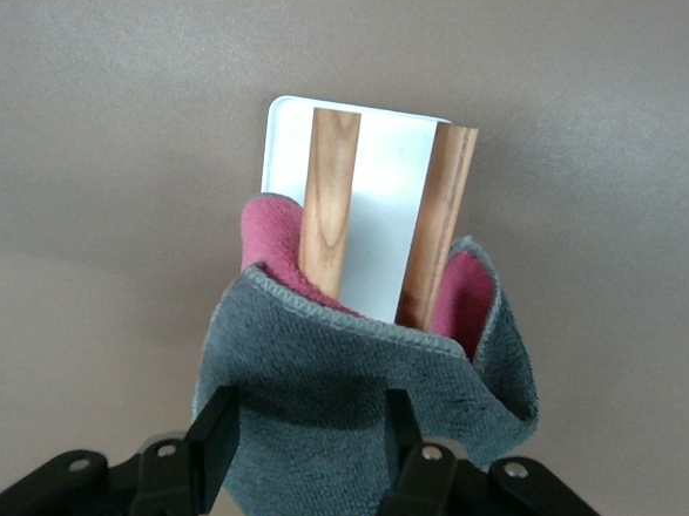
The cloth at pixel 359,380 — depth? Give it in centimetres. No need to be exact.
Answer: 15 cm
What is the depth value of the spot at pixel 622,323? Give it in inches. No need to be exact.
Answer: 12 in
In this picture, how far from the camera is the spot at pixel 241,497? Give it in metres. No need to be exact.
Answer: 0.17 m
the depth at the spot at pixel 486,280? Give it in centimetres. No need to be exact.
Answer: 20 cm
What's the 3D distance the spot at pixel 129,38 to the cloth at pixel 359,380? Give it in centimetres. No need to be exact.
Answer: 22 cm
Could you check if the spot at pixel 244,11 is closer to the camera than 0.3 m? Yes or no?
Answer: Yes
